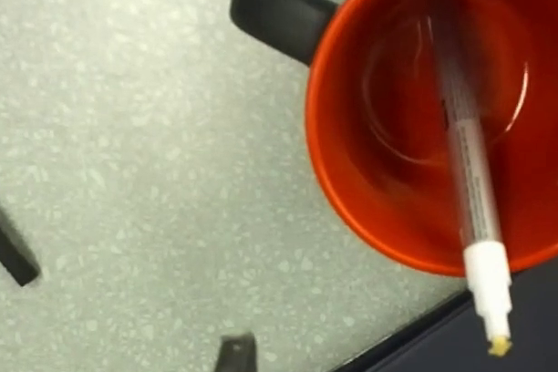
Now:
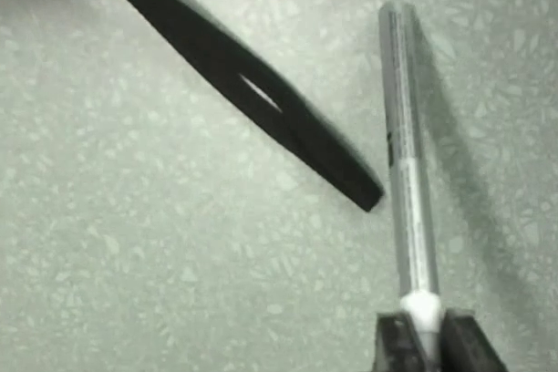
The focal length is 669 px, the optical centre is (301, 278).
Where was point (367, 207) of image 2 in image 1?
[22, 282]
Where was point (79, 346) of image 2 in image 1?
out of view
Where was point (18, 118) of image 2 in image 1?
out of view
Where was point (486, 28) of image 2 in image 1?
[131, 177]
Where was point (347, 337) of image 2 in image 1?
out of view
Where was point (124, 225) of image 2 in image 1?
out of view
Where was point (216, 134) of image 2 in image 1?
out of view
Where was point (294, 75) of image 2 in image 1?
out of view
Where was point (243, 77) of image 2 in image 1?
out of view
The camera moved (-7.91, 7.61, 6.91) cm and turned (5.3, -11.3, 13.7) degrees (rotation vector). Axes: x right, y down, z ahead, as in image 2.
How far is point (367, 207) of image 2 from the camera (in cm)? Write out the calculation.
Match in image 1: (22, 282)
Lens distortion: small
Corrected for the turn = (22, 282) rotated by (-5.3, 11.3, -13.7) degrees = (179, 389)
Shift in x = 179 - 367 = -188 px
Pixels from centre = 179 - 301 = -122 px
Depth = (focal length * move right - pixels from centre * move ahead) / shift = (669 * (-7.91) - (-122) * 6.91) / (-188) = (-5291.79 - (-843.02)) / (-188) = -4448.77 / (-188) = 23.7 cm
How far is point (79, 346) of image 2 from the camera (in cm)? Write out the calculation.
Match in image 1: out of view, so can't triangulate
Depth by eye ~ 28.5 cm
